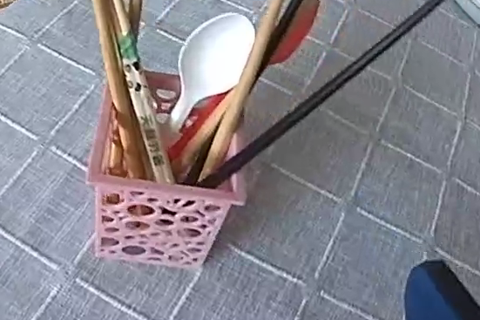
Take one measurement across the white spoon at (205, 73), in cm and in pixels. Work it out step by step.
Real span ≈ 7.1 cm
Opposite edges: (180, 130), (233, 13)
Span in the image = √((233 − 180)² + (130 − 13)²) = 128 px
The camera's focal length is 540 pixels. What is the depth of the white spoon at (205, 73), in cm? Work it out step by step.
Depth = focal length × real span / span in the image = 540 × 7.1 / 128 = 30.0 cm
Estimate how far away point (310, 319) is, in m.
0.322
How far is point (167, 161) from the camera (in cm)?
29.9
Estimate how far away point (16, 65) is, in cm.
41.1
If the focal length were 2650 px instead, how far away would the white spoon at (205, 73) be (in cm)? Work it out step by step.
Depth = focal length × real span / span in the image = 2650 × 7.1 / 128 = 147.0 cm
